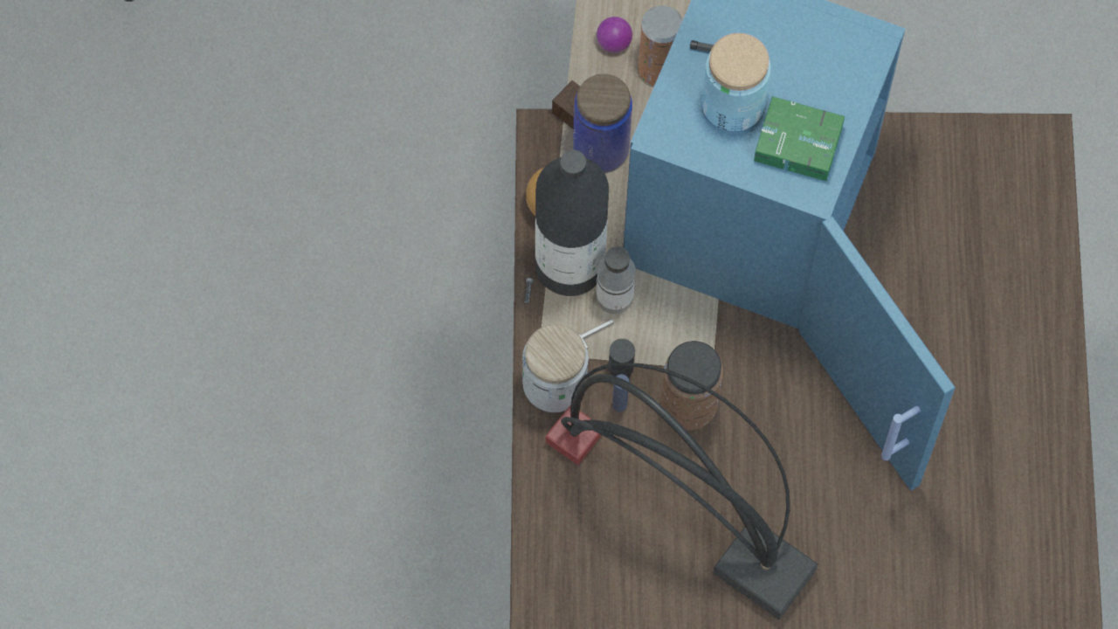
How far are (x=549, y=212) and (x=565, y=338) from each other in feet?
0.553

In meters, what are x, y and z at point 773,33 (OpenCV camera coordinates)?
(0.252, -0.331, 3.692)

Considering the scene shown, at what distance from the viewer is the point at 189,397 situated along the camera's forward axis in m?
4.873

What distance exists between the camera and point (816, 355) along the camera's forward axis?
3.909m

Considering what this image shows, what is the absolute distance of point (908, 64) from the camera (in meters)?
5.098

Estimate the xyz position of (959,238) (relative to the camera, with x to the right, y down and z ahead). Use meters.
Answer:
(0.508, -0.097, 3.976)

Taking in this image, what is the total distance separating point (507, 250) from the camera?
195.67 inches

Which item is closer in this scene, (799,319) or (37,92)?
(799,319)

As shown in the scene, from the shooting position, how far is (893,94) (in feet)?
16.657

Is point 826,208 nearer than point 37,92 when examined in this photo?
Yes

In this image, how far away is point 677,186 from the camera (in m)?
3.680

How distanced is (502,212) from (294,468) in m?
0.536

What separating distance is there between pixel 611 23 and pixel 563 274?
14.39 inches

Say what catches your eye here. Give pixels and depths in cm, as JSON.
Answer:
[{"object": "jar", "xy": [603, 120], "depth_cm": 386.6}, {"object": "box", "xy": [799, 138], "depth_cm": 361.0}]

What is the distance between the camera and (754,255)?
3.775m

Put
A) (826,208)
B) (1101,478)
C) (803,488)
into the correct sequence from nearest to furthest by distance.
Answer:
1. (826,208)
2. (803,488)
3. (1101,478)

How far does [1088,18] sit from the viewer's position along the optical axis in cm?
513.1

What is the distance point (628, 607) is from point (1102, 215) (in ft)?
5.017
